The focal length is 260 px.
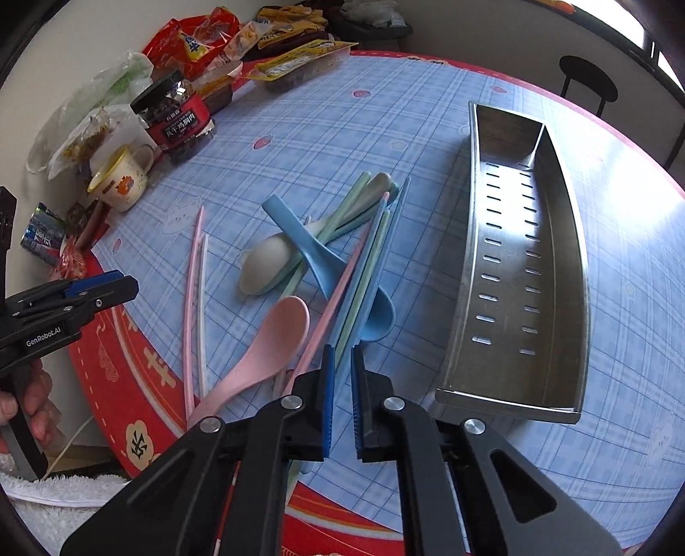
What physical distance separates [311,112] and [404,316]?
1.000ft

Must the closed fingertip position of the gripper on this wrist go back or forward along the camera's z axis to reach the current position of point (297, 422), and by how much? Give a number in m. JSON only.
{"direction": "back", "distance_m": 0.056}

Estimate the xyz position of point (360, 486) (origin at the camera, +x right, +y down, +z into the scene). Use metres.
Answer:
(0.013, 0.134, 0.136)

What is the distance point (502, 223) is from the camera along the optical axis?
18.9 centimetres

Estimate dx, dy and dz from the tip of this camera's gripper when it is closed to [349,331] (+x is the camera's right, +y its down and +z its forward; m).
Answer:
(0.003, -0.011, 0.013)

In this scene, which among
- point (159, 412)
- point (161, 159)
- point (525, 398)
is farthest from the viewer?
point (161, 159)

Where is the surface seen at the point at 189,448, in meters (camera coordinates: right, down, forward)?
(-0.043, 0.046, 0.055)

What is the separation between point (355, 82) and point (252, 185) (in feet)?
0.842

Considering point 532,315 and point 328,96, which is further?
point 328,96

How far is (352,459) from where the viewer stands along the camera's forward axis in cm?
14.6

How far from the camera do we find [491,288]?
0.171m

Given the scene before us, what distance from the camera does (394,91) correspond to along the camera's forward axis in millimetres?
300

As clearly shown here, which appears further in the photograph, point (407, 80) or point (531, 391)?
point (407, 80)

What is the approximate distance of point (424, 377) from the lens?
6.26 inches

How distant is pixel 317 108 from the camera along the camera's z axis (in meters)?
0.312

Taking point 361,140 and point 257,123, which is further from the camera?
point 257,123

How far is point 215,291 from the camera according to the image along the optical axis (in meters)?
0.219

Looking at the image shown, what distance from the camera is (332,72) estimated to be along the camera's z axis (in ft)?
1.201

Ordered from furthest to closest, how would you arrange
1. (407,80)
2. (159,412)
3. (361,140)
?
(407,80) → (361,140) → (159,412)

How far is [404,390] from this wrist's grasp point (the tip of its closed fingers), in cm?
5.9

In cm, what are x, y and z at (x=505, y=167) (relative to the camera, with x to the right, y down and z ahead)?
(16.8, -11.9, 21.1)

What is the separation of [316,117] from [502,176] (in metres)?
0.242

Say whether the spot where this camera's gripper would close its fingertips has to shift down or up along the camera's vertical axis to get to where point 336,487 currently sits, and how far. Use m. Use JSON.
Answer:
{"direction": "down", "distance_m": 0.100}

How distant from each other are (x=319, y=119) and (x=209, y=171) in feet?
0.533

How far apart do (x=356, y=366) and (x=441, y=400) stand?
52 millimetres

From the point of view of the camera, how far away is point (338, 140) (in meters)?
0.268

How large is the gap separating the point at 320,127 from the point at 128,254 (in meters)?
0.312
